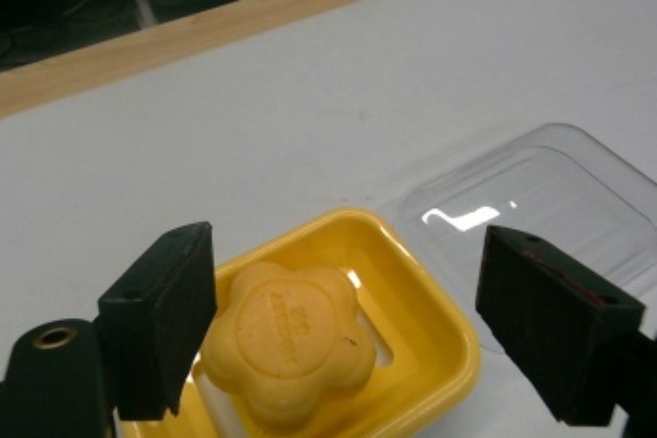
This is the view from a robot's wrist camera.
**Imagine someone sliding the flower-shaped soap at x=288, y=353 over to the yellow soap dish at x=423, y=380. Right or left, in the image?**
right

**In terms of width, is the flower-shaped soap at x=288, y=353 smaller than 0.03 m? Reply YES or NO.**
NO

